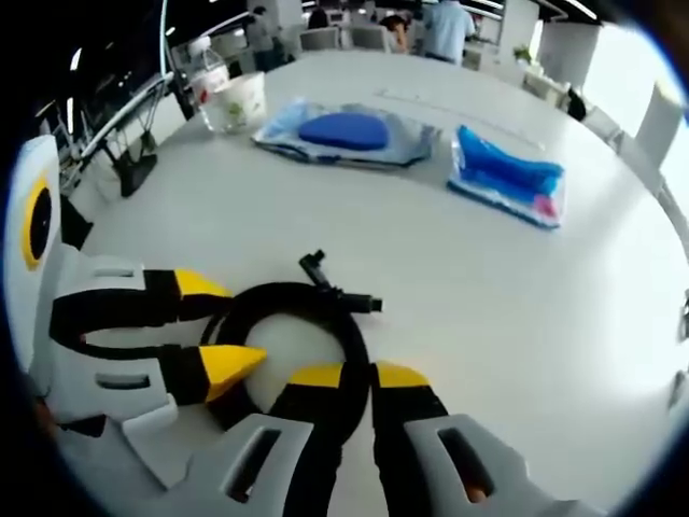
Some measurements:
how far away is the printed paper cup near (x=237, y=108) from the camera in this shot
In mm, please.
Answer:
227 millimetres
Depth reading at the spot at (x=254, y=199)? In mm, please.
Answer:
193 millimetres
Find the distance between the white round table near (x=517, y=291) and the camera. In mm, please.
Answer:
140 millimetres
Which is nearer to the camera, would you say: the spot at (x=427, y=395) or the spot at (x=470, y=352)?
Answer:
The spot at (x=427, y=395)
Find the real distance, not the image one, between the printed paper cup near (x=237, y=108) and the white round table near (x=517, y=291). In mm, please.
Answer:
375 millimetres
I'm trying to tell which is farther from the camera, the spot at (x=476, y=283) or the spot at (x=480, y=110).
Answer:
The spot at (x=480, y=110)
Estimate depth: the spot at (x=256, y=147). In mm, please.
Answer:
243 millimetres
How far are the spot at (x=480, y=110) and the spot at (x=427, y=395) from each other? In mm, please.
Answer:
449 millimetres
